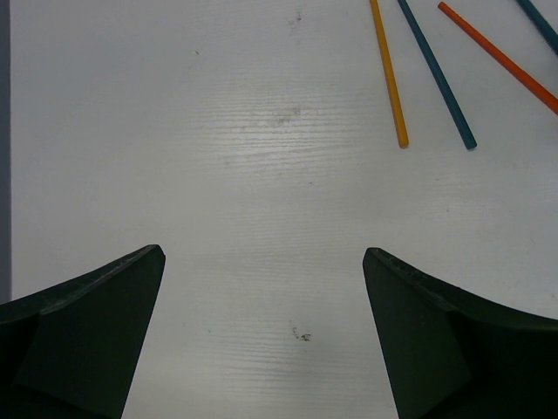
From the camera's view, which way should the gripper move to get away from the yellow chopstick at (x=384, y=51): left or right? Left
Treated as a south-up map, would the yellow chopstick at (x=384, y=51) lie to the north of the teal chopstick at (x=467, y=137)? No
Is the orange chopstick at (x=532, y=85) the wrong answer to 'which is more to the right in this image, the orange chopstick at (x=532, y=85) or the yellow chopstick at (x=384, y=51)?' No
